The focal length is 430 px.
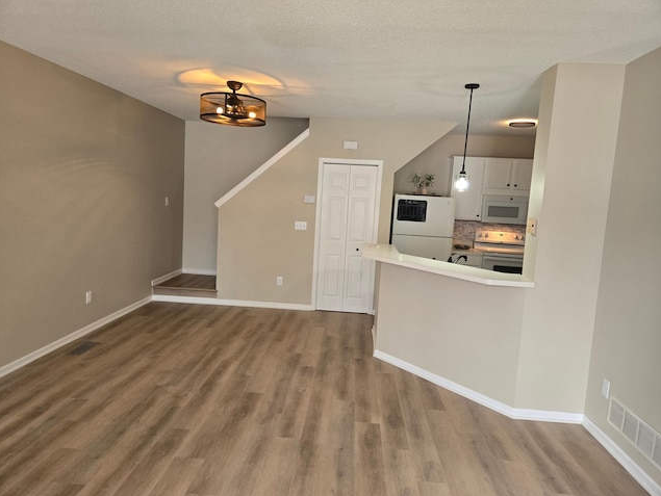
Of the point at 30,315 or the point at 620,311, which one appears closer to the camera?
the point at 620,311

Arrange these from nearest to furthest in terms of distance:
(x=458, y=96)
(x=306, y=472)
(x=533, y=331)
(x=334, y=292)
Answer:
(x=306, y=472) → (x=533, y=331) → (x=458, y=96) → (x=334, y=292)

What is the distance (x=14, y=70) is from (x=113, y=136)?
1398 millimetres

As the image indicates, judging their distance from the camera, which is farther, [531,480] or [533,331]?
[533,331]

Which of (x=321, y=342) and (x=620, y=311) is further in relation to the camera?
(x=321, y=342)

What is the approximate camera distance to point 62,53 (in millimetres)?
3389

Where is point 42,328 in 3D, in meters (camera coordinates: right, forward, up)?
(-2.53, 3.79, -0.70)

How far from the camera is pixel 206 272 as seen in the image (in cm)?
687

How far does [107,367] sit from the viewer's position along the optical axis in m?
3.68

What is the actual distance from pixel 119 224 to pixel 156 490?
3427 millimetres

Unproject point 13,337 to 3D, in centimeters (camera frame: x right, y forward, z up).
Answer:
(-254, 345, -72)

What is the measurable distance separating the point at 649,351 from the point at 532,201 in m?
1.28

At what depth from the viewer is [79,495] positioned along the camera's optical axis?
2135 millimetres

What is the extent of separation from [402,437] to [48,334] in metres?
3.22

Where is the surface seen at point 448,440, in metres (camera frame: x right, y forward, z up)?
(0.77, 2.83, -1.27)

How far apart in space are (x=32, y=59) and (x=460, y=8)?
331cm

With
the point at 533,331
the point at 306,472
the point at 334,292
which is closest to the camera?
the point at 306,472

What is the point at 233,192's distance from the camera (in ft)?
18.7

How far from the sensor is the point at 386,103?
14.6ft

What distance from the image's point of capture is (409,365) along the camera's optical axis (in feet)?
13.1

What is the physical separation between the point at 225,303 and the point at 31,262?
2601mm

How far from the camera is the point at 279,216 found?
5.73m

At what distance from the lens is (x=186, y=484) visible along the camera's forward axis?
227 centimetres
